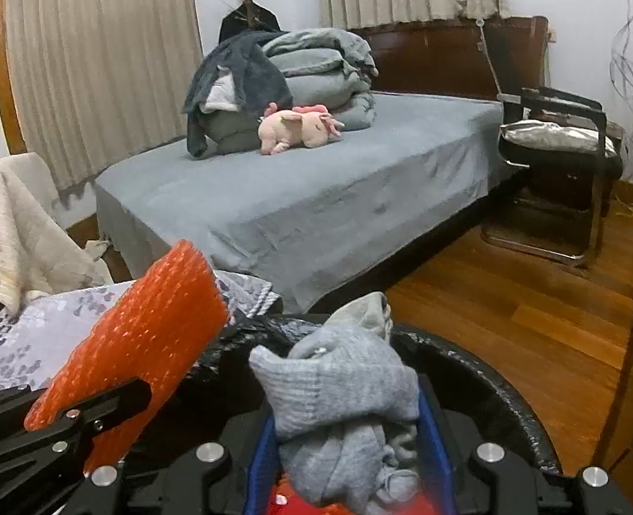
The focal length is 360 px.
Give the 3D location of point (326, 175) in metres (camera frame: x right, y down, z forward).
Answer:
(0.024, -0.223, 0.968)

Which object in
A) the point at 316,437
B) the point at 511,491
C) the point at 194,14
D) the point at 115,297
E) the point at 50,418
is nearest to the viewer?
the point at 511,491

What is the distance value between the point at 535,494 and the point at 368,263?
40.25 inches

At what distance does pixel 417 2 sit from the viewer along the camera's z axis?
1.95 metres

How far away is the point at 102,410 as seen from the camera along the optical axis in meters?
0.13

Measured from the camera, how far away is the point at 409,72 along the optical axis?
2.28 m

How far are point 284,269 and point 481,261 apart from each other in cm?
81.6

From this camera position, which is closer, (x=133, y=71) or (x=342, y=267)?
(x=342, y=267)

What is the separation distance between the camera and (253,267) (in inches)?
32.66

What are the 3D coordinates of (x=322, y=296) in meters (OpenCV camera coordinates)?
(0.017, 0.105, 0.978)

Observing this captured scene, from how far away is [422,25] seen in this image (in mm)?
2021

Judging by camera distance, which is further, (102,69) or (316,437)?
(102,69)

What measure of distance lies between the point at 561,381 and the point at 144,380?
983 millimetres

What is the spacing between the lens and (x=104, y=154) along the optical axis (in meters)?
2.26

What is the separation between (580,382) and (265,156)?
4.004 feet

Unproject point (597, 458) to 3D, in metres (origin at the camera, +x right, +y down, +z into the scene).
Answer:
(0.628, 0.439, 0.533)

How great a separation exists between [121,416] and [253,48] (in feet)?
5.14

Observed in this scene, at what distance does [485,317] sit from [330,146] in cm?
76.5

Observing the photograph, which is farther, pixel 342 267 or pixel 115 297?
pixel 342 267

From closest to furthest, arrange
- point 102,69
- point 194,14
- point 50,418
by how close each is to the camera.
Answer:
point 50,418 < point 102,69 < point 194,14

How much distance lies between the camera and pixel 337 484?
0.278 ft

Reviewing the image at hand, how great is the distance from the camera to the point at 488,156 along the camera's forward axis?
141.2 cm

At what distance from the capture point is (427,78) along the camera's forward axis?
86.51 inches
